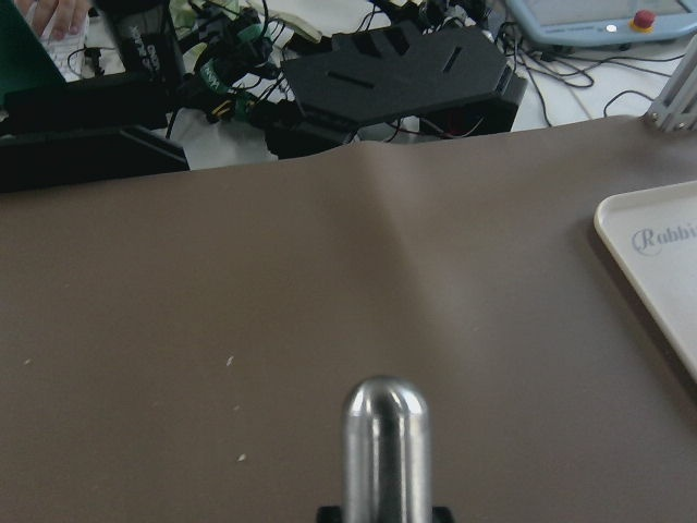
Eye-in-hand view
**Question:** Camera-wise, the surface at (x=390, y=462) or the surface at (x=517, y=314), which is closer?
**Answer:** surface at (x=390, y=462)

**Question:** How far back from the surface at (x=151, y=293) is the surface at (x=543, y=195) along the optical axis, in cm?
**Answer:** 8.2

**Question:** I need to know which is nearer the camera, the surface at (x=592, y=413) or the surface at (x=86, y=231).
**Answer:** surface at (x=592, y=413)

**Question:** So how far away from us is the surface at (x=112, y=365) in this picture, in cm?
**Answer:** 38.5

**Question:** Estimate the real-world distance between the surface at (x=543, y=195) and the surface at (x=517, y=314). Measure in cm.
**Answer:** 14.8

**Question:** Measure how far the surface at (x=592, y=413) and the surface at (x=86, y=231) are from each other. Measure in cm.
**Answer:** 45.0

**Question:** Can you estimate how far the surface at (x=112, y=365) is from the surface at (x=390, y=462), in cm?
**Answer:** 33.3

